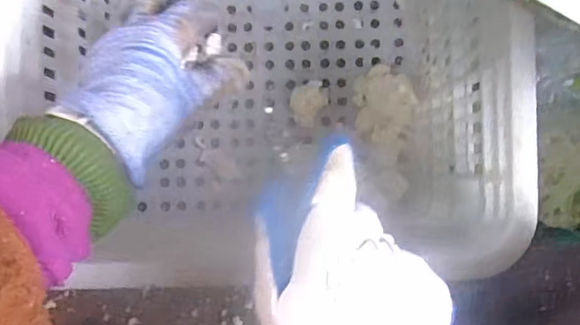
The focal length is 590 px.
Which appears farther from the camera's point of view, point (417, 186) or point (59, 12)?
point (417, 186)

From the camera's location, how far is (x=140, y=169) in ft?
1.04

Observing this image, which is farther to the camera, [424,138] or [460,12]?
[424,138]

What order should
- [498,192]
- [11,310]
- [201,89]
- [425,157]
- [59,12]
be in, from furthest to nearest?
1. [425,157]
2. [59,12]
3. [498,192]
4. [201,89]
5. [11,310]

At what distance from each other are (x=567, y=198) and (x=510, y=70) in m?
0.25

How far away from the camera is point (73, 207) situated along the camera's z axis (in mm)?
293

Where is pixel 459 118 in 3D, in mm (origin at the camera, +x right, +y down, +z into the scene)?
(144, -38, 498)

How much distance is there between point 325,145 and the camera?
0.65 meters

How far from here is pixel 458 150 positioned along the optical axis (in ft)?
1.66

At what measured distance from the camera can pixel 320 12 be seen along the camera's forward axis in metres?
0.66

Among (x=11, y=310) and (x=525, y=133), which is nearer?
(x=11, y=310)

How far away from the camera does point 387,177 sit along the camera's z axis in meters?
0.65

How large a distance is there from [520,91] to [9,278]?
32.0cm

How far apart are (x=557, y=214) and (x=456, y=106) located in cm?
17.8

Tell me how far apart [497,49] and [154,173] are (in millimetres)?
389

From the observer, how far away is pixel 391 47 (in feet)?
2.14

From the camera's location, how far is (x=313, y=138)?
25.66 inches

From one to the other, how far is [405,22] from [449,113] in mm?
166

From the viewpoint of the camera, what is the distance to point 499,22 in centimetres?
40.8

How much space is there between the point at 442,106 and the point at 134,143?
33.3 cm

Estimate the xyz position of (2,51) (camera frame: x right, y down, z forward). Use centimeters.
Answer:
(-19.0, -7.4, 38.9)

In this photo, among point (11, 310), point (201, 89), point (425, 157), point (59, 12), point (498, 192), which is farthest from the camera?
point (425, 157)

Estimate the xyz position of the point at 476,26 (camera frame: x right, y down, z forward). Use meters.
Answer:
(0.146, -0.106, 0.458)
